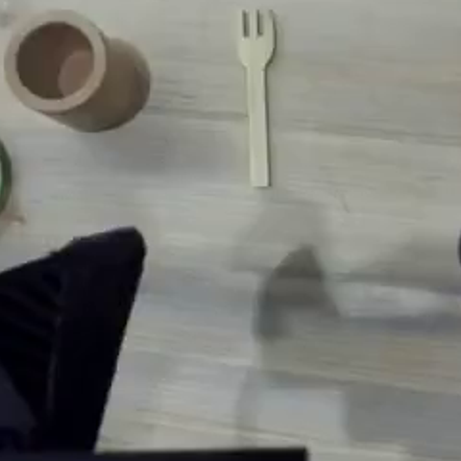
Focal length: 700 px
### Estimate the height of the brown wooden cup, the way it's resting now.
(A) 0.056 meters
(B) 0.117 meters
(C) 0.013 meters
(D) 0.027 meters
A

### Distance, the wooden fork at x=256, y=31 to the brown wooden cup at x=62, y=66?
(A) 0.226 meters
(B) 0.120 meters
B

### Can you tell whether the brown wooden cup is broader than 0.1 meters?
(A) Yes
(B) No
B

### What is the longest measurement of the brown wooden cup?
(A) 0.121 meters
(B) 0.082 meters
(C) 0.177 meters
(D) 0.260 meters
B

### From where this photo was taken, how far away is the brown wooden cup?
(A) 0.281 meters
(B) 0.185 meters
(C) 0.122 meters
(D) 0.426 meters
D

